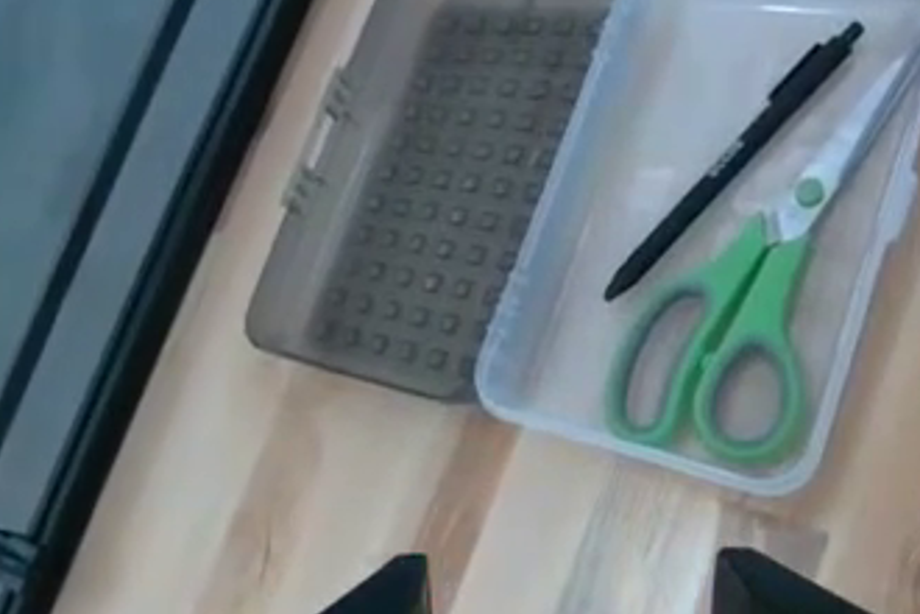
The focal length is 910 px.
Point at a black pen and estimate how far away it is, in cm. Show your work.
Pixel: (734, 166)
Edges: (606, 292), (856, 22)
Size in pixels = √((856 - 606)² + (292 - 22)²) = 368 px
Real size ≈ 14.2 cm
Distance from the camera = focal length · real size / size in pixels = 910 · 14.2 / 368 = 35.1 cm
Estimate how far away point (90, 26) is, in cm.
223.4
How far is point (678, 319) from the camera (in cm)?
35.6
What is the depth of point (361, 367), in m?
0.425
